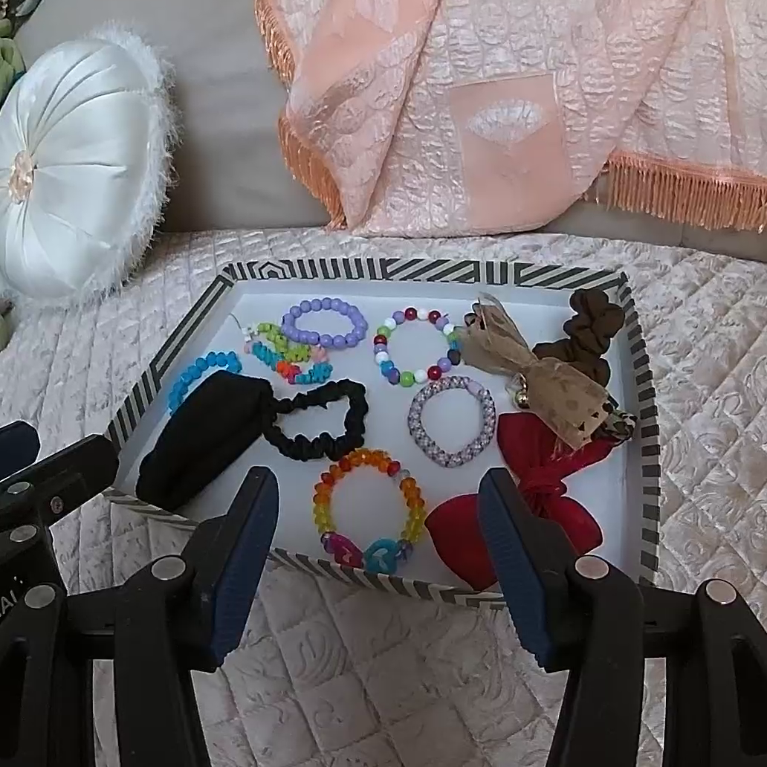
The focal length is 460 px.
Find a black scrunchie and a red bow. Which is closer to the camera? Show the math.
Black scrunchie: pixel (299, 447), depth ≈ 27.1 cm
Red bow: pixel (538, 457), depth ≈ 22.4 cm
Compare the depths: 22.4 < 27.1
Answer: red bow
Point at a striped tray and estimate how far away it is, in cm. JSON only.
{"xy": [307, 276], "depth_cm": 37.4}
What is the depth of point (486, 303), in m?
0.287
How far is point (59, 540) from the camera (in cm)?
25.8
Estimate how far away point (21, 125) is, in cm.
40.6
